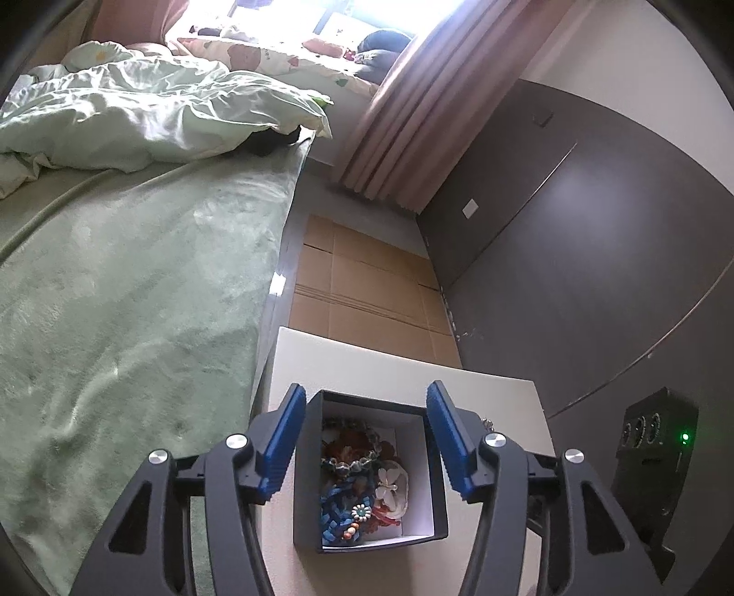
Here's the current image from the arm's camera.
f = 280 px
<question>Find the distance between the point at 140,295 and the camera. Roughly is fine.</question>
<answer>I'd estimate 8 in.</answer>
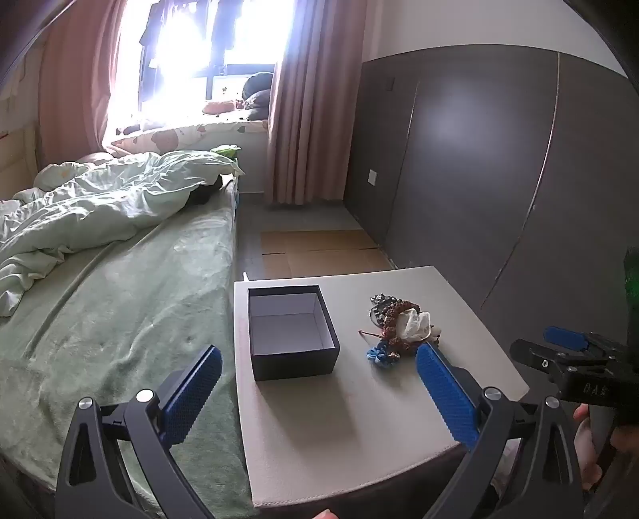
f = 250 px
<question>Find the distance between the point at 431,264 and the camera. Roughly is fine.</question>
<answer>I'd estimate 40 in.</answer>
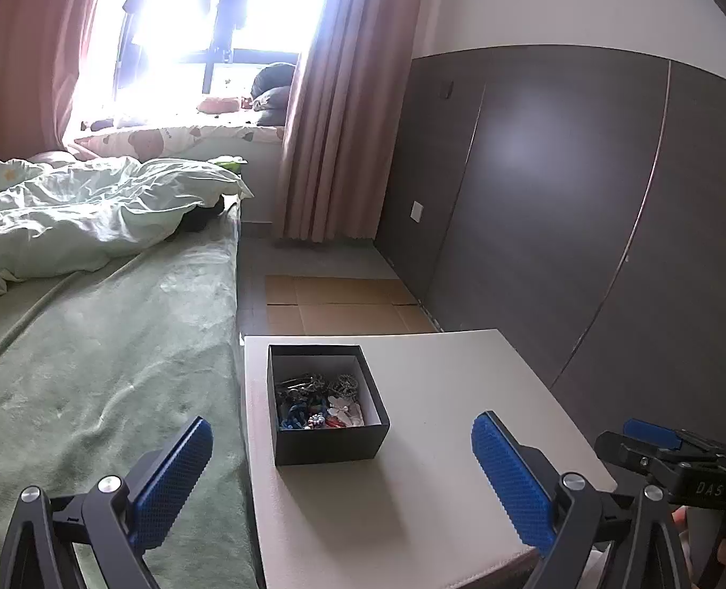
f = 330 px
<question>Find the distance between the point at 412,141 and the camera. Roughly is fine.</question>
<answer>I'd estimate 61 in.</answer>
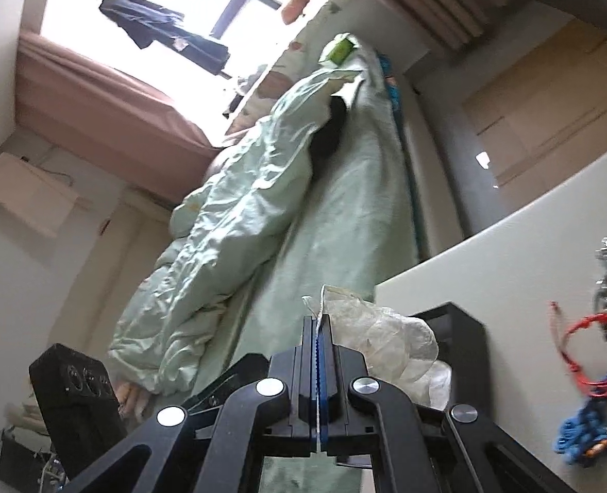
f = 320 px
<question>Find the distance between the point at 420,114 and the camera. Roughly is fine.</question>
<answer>I'd estimate 42 in.</answer>
